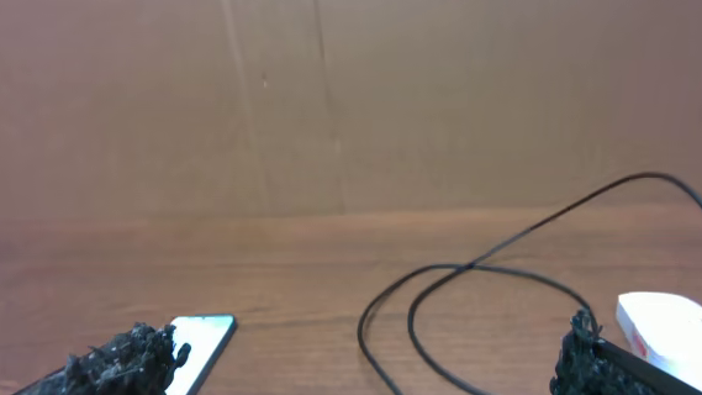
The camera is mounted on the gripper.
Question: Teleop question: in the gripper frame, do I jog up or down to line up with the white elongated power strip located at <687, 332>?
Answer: down

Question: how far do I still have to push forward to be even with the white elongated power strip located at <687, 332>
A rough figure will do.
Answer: around 14 cm

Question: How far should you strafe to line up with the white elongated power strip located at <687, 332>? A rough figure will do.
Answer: right by 21 cm

